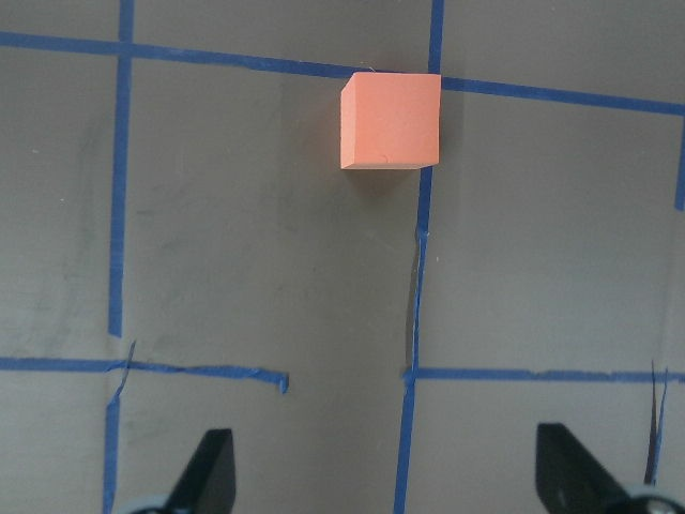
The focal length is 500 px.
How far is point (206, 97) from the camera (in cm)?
37.6
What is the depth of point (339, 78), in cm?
38.9
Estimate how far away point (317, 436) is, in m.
0.413
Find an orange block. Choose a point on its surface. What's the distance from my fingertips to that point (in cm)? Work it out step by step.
Where the fingertips would meet: at (381, 437), depth ≈ 16.0 cm
Orange block: at (389, 109), depth ≈ 33.9 cm
Forward = object depth − fingertip depth = 33.9 − 16.0 = 17.9 cm
Right of the fingertips ≈ 1.8 cm
Down from the fingertips ≈ -15.9 cm
Distance = √(forward² + right² + down²) = √(17.9² + 1.8² + (-15.9)²) = 24.0 cm
